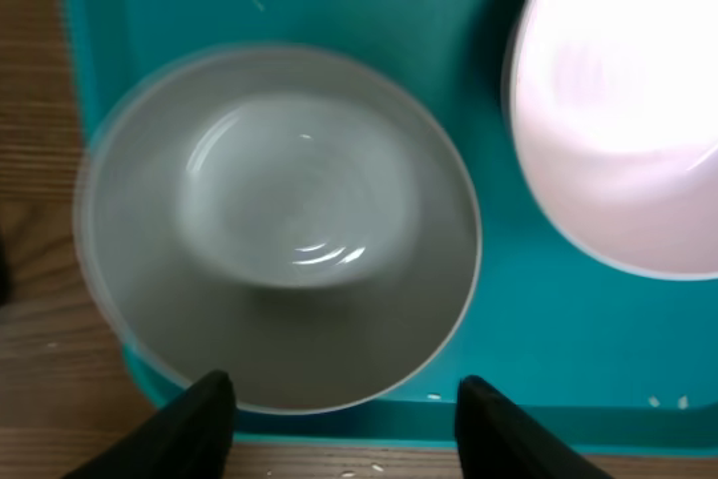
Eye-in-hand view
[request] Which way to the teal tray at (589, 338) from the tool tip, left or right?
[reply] Right.
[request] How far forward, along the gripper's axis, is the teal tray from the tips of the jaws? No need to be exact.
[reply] 9cm.
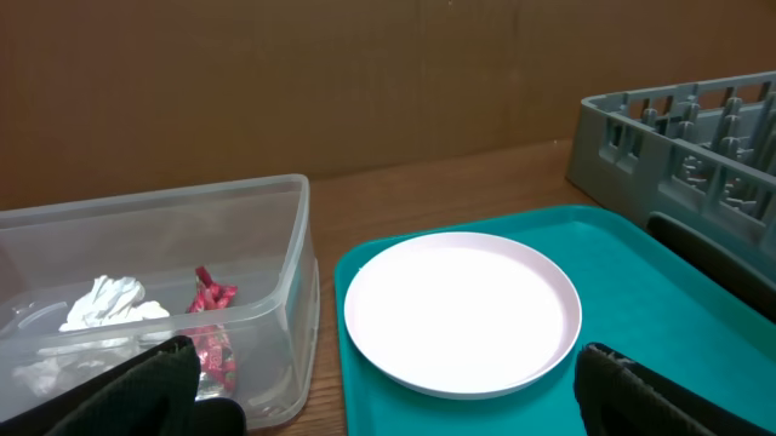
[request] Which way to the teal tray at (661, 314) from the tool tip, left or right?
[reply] Right.
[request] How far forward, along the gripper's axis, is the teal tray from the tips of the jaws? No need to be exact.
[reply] 18cm.
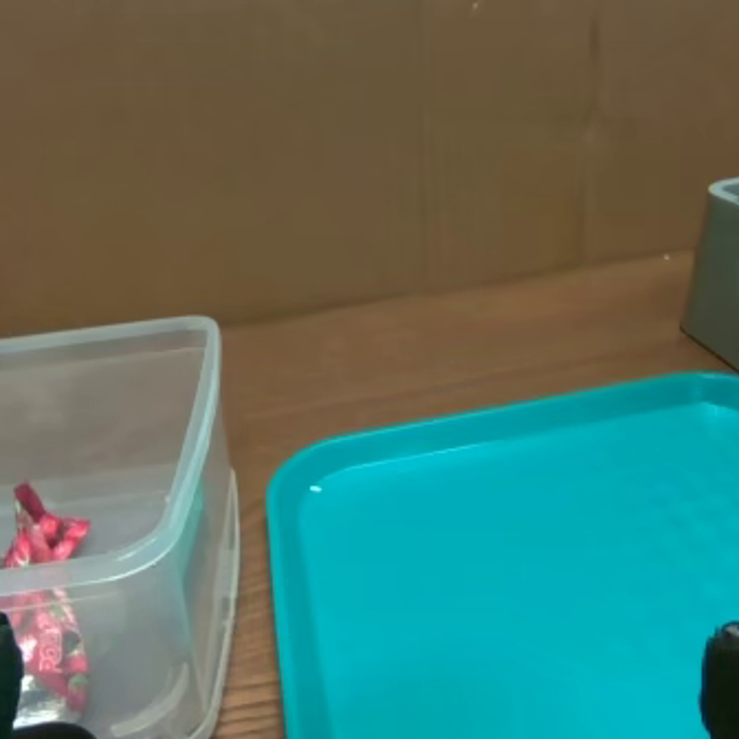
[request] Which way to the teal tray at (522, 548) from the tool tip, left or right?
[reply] Right.
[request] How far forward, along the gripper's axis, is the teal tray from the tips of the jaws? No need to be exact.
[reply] 21cm.
